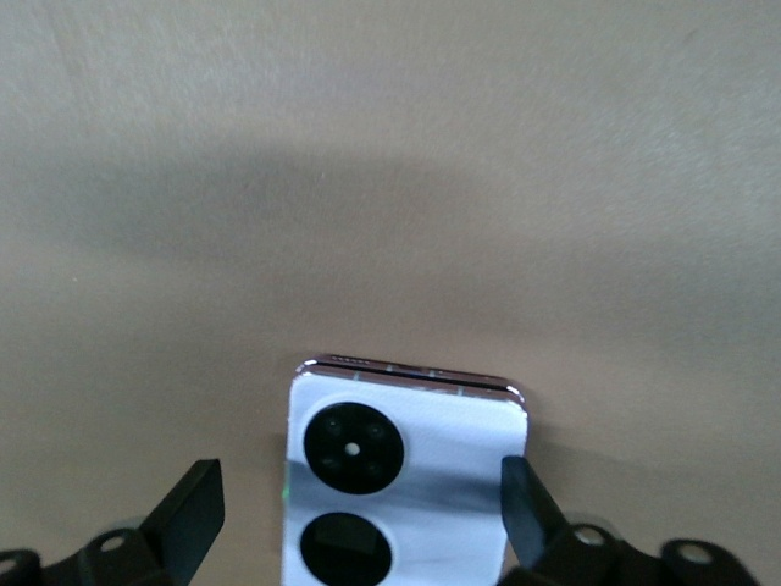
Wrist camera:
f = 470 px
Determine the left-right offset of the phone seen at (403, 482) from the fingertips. right by 0.5in
